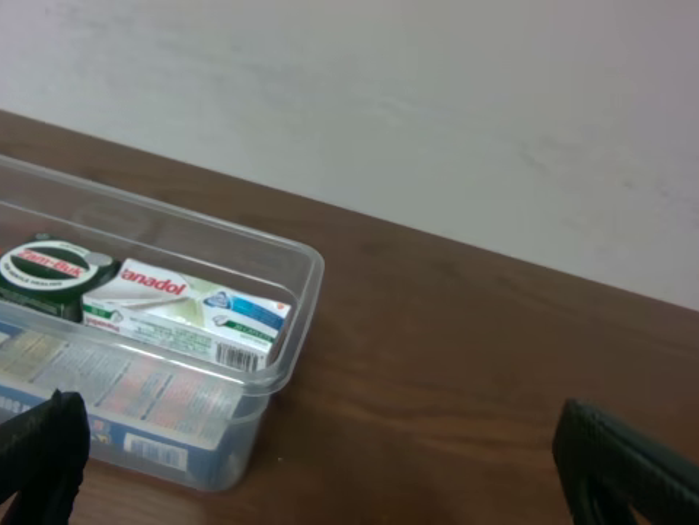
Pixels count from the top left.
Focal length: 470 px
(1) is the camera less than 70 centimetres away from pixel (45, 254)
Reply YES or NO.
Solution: YES
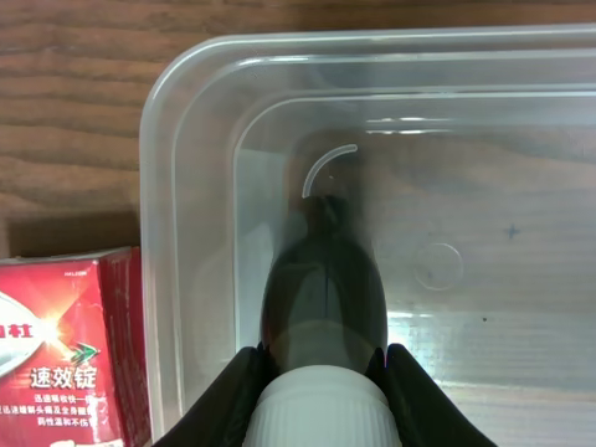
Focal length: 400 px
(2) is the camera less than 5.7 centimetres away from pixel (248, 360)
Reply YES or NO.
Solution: NO
